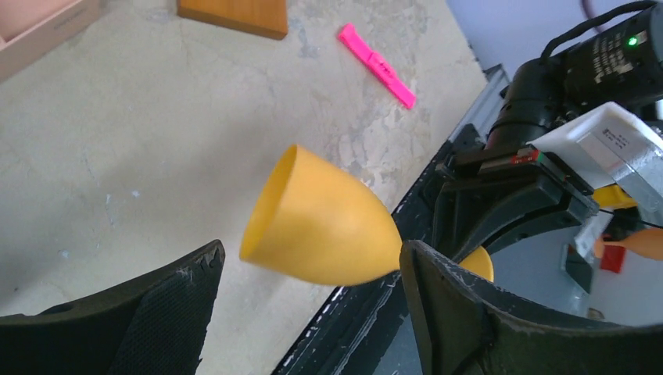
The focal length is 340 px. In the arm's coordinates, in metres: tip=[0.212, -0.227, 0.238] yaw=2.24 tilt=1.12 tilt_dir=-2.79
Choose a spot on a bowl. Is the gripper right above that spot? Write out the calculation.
Bowl: at (320, 230)
Where the gripper would land: (276, 249)
Error right in the picture ≈ 0.022 m
Error up in the picture ≈ 0.010 m
Picture right, in the arm's axes = (cos(yaw), sin(yaw)) = (cos(2.24), sin(2.24)) = (-0.620, 0.784)
Picture up, in the arm's axes = (-sin(yaw), cos(yaw)) = (-0.784, -0.620)
Move = error right × picture right + error up × picture up = 0.022 × (-0.620, 0.784) + 0.010 × (-0.784, -0.620) = (-0.021, 0.011) m
New position = tip + move = (0.212, -0.227) + (-0.021, 0.011) = (0.191, -0.216) m
Distance to move = √((-0.021)² + 0.011²) = 0.024 m
Lined up (within 0.02 m)? 0.024 ≥ 0.02, so no
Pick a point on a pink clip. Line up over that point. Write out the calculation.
Pink clip: at (377, 64)
Where the gripper would land: (276, 249)
Error right in the picture ≈ 0.220 m
Error up in the picture ≈ 0.271 m
Picture right, in the arm's axes = (cos(yaw), sin(yaw)) = (cos(2.24), sin(2.24)) = (-0.620, 0.784)
Picture up, in the arm's axes = (-sin(yaw), cos(yaw)) = (-0.784, -0.620)
Move = error right × picture right + error up × picture up = 0.220 × (-0.620, 0.784) + 0.271 × (-0.784, -0.620) = (-0.349, 0.004) m
New position = tip + move = (0.212, -0.227) + (-0.349, 0.004) = (-0.137, -0.223) m
Distance to move = √((-0.349)² + 0.004²) = 0.349 m
Lined up before the move (within 0.02 m)? 0.349 ≥ 0.02, so no
